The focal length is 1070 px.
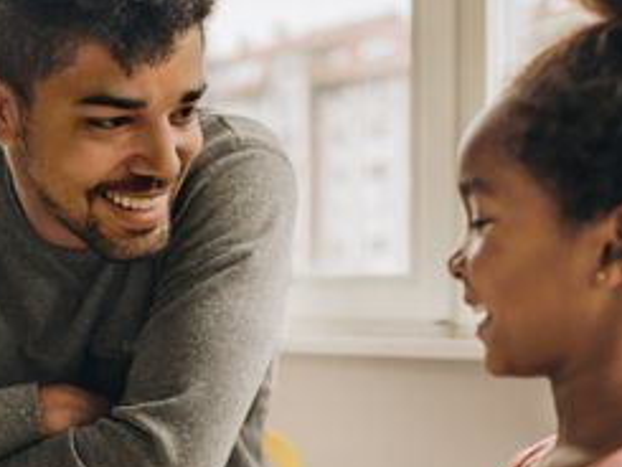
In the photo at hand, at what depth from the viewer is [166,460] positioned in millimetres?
1361

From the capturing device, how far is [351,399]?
225 centimetres

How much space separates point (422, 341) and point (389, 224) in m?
0.45

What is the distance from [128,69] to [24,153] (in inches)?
11.1

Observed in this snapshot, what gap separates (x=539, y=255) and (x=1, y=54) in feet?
3.39

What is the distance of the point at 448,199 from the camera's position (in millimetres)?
2245

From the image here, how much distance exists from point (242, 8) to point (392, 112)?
670mm

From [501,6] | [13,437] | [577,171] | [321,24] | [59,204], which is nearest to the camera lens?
[577,171]

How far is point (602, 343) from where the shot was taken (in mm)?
983

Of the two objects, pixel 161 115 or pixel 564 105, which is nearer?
pixel 564 105

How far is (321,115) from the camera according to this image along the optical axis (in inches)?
104

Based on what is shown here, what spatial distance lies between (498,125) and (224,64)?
194 centimetres

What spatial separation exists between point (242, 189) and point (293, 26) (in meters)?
1.15

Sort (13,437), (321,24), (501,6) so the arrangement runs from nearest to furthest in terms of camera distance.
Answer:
(13,437)
(501,6)
(321,24)

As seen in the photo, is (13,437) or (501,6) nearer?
(13,437)

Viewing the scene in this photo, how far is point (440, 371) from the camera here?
2035mm

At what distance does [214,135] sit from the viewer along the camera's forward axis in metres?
1.81

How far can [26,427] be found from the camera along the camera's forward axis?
144 cm

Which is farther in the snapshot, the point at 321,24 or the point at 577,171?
the point at 321,24

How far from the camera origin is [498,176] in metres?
1.03

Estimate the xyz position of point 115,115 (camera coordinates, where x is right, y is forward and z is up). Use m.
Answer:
(-0.29, 1.59, 0.17)

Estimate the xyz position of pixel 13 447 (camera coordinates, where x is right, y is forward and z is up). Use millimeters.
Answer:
(-408, 1430, -294)

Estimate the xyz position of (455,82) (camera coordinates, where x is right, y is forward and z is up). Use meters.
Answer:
(0.29, 2.25, 0.30)
